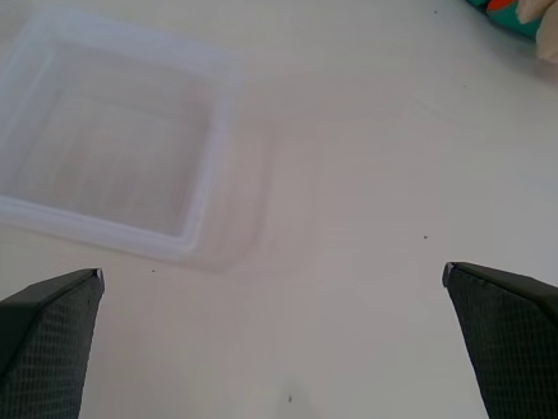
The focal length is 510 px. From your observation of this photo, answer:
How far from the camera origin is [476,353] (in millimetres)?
93

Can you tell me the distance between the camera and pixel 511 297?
8.3 centimetres

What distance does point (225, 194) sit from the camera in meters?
0.27

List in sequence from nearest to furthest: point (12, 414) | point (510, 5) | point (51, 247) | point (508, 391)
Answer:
point (12, 414), point (508, 391), point (51, 247), point (510, 5)

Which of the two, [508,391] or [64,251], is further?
[64,251]

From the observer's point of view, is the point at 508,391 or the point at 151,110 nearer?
the point at 508,391

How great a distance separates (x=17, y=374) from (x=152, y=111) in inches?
9.48

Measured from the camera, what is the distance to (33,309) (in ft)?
0.23

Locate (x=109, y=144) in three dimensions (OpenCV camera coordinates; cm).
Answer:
(-9.0, -3.5, 26.5)

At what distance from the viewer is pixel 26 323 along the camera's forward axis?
0.07 m

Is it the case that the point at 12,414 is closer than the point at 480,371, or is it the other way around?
the point at 12,414

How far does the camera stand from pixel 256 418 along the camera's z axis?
0.20m

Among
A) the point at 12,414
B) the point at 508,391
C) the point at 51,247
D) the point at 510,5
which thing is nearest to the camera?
the point at 12,414

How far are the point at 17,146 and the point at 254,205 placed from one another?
124 millimetres

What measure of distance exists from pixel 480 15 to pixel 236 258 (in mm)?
317

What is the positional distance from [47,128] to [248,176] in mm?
108

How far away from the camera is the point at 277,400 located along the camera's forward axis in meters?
0.21

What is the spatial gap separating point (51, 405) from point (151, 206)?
0.18m

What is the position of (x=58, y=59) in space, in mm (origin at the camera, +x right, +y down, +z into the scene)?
(-129, -88, 290)

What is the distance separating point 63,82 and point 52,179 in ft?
0.23

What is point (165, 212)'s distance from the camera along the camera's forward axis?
24.9 centimetres

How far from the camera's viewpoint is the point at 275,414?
20.5 centimetres

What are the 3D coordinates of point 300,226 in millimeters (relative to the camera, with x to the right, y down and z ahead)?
(11, 9, 268)
